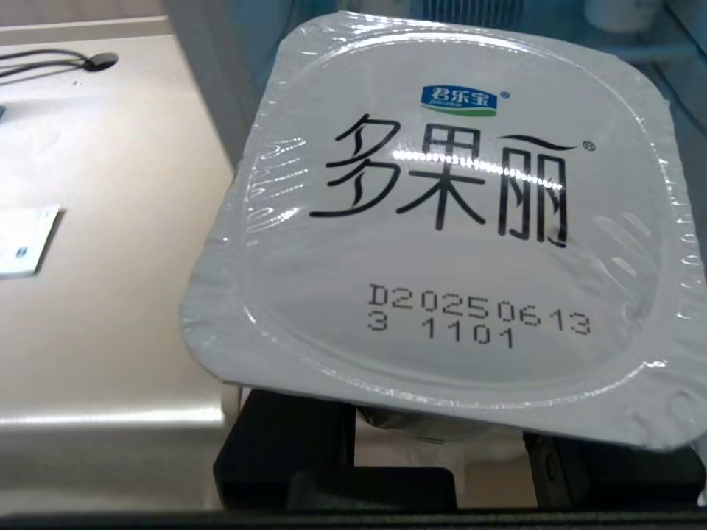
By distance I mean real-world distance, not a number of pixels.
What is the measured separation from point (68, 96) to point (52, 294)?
388mm

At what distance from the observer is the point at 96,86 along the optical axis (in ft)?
2.531

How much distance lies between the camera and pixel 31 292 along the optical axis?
0.535 meters

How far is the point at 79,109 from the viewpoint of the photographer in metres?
0.740

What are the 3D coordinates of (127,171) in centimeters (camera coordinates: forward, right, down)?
(63.7, -28.8, -12.0)

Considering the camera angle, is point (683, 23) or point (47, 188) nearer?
point (683, 23)

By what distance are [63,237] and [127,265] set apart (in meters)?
0.102

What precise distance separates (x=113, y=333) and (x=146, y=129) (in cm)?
32.7

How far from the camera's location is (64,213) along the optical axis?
60.3 cm

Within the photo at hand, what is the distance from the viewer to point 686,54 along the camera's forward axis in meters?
0.329

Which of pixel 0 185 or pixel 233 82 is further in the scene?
pixel 0 185

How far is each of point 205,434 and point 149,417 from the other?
5.0cm

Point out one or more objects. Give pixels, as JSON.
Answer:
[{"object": "cup", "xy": [454, 220]}]

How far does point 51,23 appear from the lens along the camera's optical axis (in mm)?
871

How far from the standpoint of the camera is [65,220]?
59.5 cm

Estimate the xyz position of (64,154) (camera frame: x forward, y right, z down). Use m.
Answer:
(0.678, -0.389, -0.150)

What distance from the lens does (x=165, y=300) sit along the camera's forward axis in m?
0.502

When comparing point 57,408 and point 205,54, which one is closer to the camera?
point 205,54
